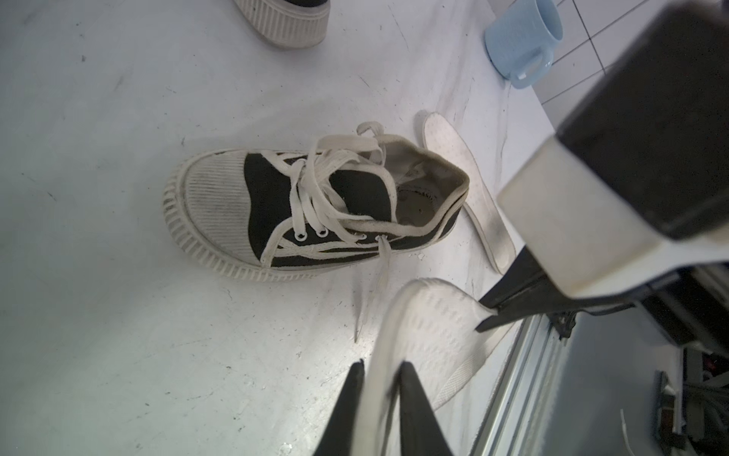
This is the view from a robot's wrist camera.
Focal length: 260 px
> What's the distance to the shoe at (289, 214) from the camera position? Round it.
0.18 metres
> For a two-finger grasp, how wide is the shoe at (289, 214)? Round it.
0.09 metres
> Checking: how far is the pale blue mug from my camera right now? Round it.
0.40 metres
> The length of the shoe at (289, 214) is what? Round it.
0.23 metres
